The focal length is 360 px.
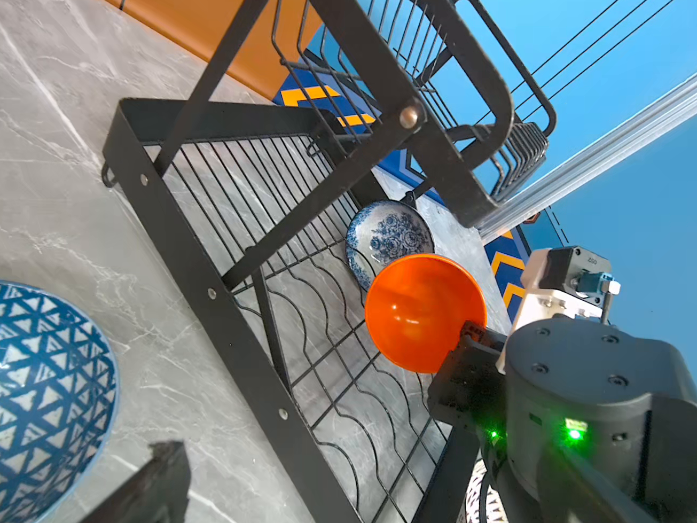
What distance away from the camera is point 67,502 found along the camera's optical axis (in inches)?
8.64

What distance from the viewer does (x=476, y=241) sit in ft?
2.66

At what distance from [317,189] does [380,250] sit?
28.9cm

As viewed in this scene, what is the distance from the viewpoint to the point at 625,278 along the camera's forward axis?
652 mm

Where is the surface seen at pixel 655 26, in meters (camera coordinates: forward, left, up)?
(0.533, -0.481, 0.343)

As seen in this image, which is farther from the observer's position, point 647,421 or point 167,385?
point 167,385

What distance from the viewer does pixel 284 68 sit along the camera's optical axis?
0.53m

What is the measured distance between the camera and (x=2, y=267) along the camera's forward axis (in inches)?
9.72

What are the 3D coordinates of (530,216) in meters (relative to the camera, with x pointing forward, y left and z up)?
(0.821, -0.429, 0.100)

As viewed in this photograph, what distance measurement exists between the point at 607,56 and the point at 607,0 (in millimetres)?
94

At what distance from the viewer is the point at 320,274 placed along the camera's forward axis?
43.1 cm

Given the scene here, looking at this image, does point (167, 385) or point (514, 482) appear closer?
point (514, 482)

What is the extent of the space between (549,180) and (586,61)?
0.26 metres

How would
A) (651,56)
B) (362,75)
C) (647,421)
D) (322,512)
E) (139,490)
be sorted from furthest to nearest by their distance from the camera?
(651,56) > (322,512) > (362,75) > (647,421) > (139,490)

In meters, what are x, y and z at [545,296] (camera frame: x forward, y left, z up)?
(0.239, -0.135, -0.022)

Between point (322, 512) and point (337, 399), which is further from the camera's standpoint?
point (337, 399)

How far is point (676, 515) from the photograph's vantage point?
132mm

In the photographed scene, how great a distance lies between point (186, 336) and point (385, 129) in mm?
231

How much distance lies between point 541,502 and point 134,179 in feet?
1.01

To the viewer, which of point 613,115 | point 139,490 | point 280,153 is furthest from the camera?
point 613,115

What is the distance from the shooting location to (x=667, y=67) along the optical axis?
1.941 feet

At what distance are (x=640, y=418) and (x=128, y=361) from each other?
29.9cm

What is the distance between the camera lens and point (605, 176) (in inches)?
28.34
